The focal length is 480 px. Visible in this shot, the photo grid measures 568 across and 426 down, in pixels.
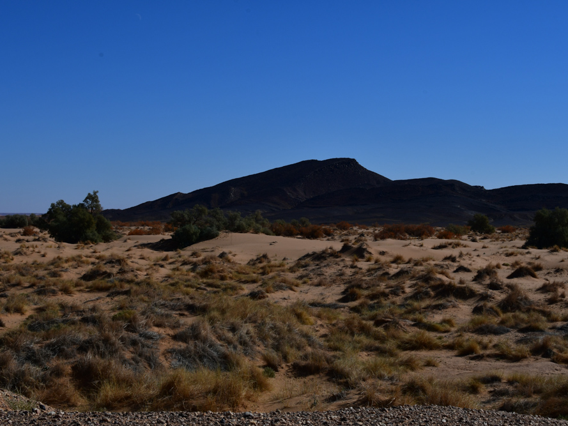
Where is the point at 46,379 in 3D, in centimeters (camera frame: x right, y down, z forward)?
(-392, 276, 807)

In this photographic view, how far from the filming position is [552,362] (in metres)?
9.70

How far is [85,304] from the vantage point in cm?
1344

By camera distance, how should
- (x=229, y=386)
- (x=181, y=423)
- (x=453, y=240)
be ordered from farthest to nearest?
1. (x=453, y=240)
2. (x=229, y=386)
3. (x=181, y=423)

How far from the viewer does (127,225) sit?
246 ft

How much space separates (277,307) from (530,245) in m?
26.3

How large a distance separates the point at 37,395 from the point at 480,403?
6.86 m

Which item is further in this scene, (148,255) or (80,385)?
(148,255)

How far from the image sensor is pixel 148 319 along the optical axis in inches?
429

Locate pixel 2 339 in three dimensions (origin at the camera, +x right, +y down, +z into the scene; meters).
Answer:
(-5.48, 2.47, 9.53)

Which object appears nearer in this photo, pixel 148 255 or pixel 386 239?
pixel 148 255

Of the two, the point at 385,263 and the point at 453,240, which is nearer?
the point at 385,263

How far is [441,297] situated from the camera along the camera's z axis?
53.5ft

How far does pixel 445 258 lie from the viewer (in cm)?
2487

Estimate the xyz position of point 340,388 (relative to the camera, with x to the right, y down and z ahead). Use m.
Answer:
(0.97, 3.02, 8.27)

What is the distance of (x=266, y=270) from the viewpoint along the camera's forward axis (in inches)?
904

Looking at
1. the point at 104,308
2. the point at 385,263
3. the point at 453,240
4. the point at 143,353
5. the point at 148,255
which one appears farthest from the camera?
the point at 453,240

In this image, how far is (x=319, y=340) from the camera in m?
11.3

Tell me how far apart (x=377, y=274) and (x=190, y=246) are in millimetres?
17286

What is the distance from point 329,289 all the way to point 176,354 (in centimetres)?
1020

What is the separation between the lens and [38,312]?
492 inches

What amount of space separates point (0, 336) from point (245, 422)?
6.55m

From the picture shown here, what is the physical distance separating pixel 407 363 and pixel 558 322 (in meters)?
6.11
